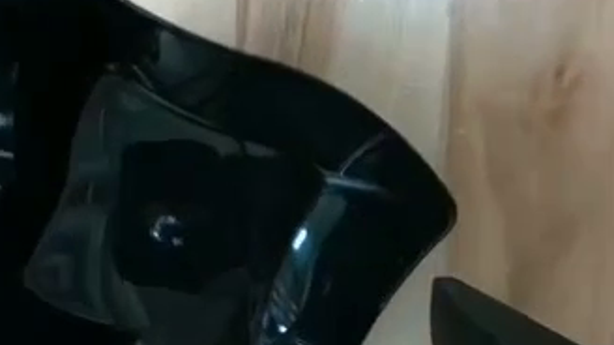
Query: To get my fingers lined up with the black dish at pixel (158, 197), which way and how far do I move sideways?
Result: Left: 3.7 cm
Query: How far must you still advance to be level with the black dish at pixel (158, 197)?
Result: 1.7 cm
